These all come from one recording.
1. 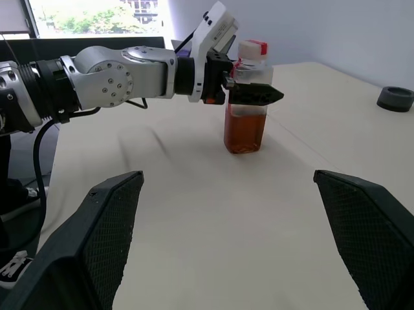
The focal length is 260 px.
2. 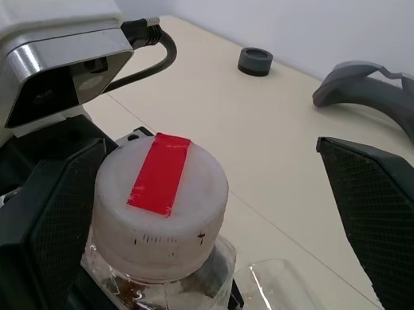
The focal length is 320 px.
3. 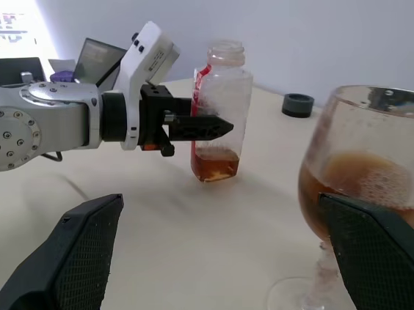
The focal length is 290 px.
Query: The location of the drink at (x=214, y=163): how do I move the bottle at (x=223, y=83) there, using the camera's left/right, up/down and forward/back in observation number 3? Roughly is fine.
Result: left: 0in / down: 3in / forward: 3in
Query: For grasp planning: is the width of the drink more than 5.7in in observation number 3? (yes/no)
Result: no
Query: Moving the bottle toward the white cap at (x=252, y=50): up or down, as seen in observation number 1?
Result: up
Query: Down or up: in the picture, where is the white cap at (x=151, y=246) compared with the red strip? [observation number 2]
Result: down
